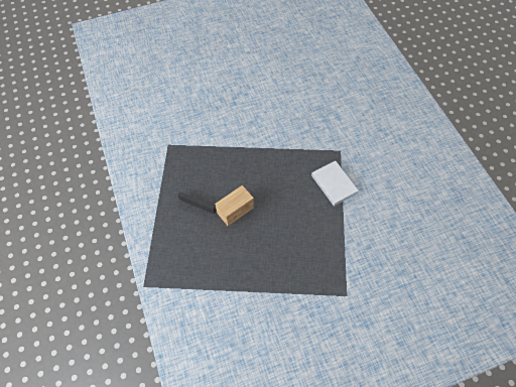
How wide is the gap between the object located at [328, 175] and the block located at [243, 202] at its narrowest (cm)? 14
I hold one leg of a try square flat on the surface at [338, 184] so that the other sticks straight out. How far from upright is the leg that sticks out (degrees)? 0
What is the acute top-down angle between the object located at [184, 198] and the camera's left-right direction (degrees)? 25
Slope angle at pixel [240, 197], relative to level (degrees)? 0
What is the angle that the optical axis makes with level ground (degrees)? 62
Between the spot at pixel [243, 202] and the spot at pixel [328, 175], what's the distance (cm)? 19
